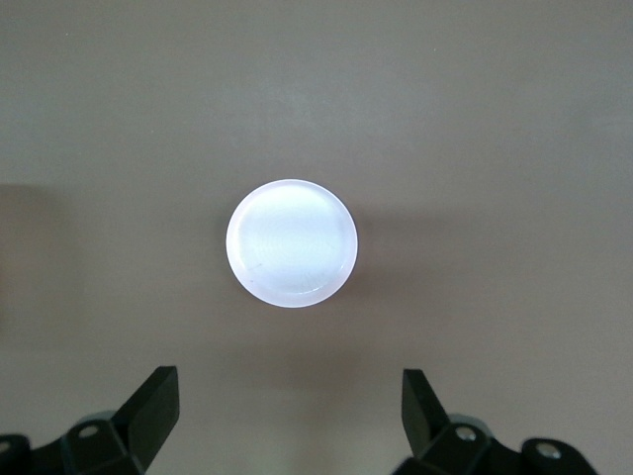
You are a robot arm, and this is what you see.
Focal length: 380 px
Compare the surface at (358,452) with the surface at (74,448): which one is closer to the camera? The surface at (74,448).
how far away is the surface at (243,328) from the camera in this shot 58.5cm.
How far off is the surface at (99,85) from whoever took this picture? 51.6cm.
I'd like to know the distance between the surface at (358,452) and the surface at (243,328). 28.4cm.
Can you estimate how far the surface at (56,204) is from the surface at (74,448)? 56.0cm.
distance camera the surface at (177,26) 49.9cm.
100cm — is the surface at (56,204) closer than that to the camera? Yep.
